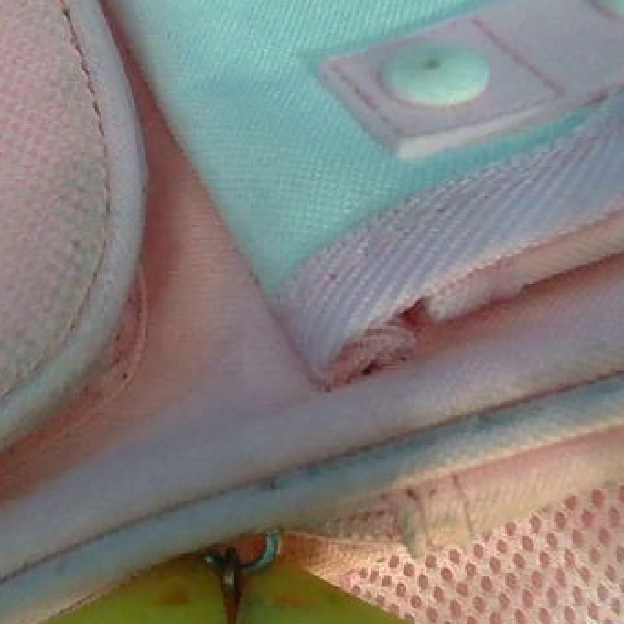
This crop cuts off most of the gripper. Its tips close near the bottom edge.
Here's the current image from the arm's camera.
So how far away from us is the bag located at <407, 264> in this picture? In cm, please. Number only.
8
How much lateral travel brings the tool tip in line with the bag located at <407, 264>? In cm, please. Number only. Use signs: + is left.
-2
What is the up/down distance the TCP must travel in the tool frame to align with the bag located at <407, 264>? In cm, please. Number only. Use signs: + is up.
+4
